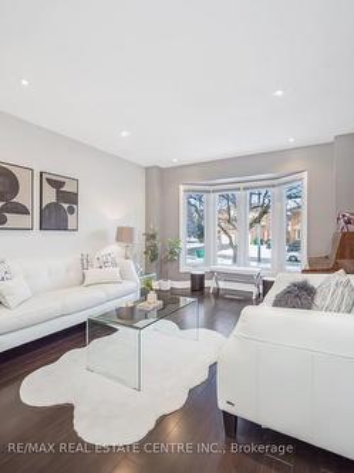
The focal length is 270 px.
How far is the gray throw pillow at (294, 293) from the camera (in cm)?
161.4
